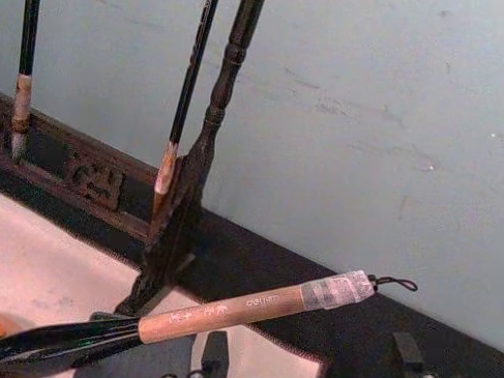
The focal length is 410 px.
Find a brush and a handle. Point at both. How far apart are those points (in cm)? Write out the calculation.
Brush: pixel (39, 352), depth ≈ 19.9 cm
Handle: pixel (348, 288), depth ≈ 18.8 cm
Difference in the image plane ≈ 15.4 cm
Depth difference = 19.9 - 18.8 = 1.1 cm
Total distance = √(difference in the image plane² + depth difference²) = √(15.4² + 1.1²) = 15.4 cm
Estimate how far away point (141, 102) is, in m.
0.473
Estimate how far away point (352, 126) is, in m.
0.417
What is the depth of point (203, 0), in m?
0.414
